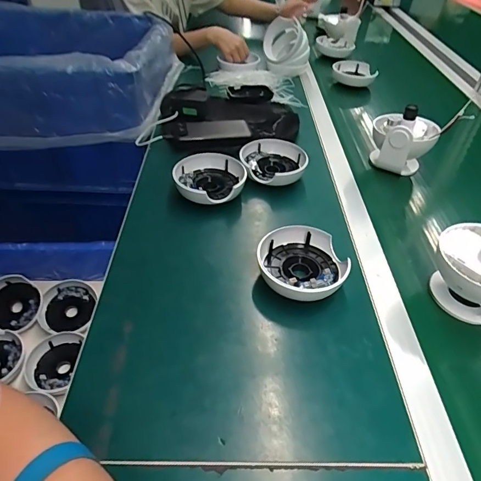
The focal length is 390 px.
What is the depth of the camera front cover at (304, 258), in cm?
52.9
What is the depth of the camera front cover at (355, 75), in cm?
114.0
